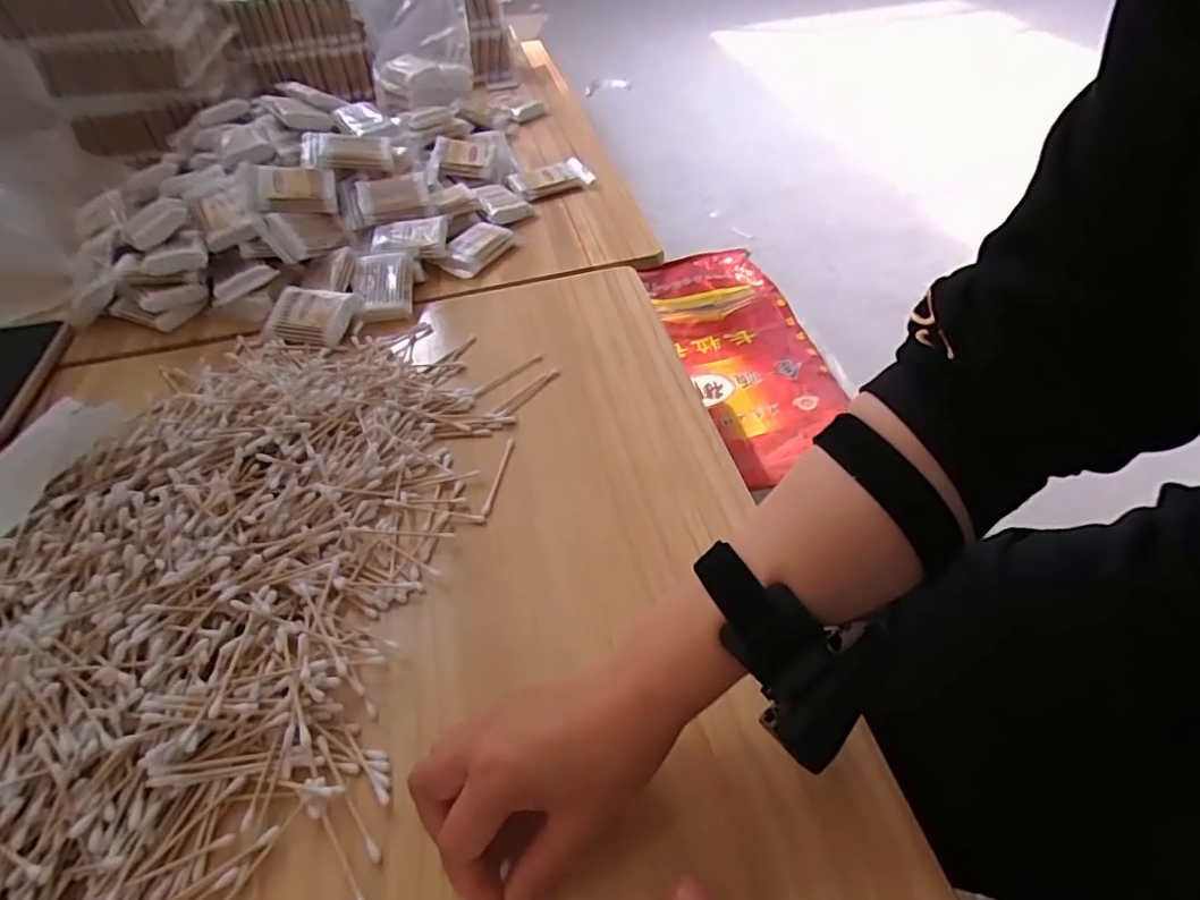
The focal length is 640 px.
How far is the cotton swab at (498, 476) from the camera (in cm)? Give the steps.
Endpoints: (514, 438), (483, 518)
True span ≈ 6.2 cm
Apparent span = sqrt((514 - 483)^2 + (518 - 438)^2) = 86 px
Distance = focal length * true span / apparent span = 640 * 6.2 / 86 = 46.1 cm
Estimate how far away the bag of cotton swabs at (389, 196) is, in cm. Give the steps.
Endpoints: (356, 205), (429, 192)
True span ≈ 7.8 cm
Apparent span = sqrt((429 - 356)^2 + (205 - 192)^2) = 74 px
Distance = focal length * true span / apparent span = 640 * 7.8 / 74 = 67.5 cm
